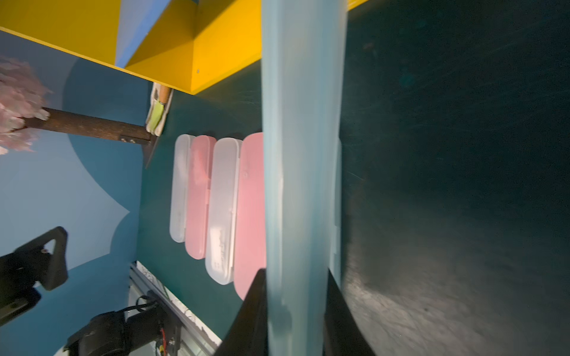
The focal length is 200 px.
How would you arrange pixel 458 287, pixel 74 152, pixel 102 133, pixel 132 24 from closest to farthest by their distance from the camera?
1. pixel 458 287
2. pixel 132 24
3. pixel 102 133
4. pixel 74 152

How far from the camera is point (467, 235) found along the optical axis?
0.148m

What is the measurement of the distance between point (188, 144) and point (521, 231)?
19.03 inches

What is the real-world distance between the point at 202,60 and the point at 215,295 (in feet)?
1.428

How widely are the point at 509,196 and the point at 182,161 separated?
1.605 ft

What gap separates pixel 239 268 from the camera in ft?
0.963

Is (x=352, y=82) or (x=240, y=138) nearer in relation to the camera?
(x=352, y=82)

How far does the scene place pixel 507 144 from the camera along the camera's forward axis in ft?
0.452

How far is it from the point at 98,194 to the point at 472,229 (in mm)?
880

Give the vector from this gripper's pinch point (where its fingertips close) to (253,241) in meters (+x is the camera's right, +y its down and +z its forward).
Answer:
(-0.049, 0.046, 0.185)

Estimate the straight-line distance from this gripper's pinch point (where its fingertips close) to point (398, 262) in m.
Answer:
0.127

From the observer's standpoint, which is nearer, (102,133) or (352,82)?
(352,82)

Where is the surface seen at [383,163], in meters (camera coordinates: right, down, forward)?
(0.093, -0.003, 0.189)

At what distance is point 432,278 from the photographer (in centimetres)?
15.9

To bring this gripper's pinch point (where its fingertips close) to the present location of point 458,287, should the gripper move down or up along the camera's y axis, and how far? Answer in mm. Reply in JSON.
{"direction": "down", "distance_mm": 33}

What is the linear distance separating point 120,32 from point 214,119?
0.198 metres

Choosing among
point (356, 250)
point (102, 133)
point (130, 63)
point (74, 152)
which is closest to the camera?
point (356, 250)

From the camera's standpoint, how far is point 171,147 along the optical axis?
0.535m

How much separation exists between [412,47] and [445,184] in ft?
0.383

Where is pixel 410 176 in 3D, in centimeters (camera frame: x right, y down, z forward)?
(10.9, 0.7, 17.4)

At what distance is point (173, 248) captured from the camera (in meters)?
0.485

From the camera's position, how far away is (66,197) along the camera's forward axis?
58.2 cm

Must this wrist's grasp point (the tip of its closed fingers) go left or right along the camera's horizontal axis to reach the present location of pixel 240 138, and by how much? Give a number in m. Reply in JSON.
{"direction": "left", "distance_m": 0.082}

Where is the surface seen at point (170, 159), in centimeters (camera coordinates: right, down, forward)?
(-30.9, -2.0, 53.7)

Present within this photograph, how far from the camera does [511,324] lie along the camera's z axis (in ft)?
0.431

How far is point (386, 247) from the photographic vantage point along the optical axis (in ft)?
0.599

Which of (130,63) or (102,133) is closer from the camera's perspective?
(130,63)
